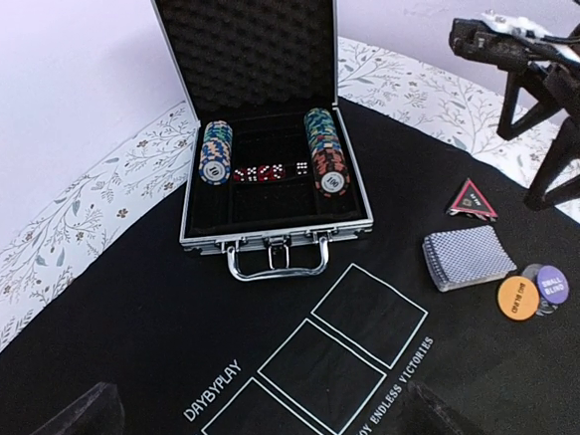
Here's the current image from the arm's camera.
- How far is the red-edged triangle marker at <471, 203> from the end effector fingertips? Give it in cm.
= 37.4
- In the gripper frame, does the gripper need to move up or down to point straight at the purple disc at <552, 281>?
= down
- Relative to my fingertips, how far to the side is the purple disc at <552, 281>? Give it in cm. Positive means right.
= +32.3
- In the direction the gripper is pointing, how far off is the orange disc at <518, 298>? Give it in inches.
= 6.4
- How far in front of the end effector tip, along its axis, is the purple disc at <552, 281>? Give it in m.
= 0.165
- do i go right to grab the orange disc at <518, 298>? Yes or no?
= yes
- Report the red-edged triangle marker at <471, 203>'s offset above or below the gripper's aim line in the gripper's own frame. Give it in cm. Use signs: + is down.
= +3.0
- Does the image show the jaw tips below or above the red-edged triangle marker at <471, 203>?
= below
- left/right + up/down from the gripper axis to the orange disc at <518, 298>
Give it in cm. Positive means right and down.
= [+27.1, +9.2]
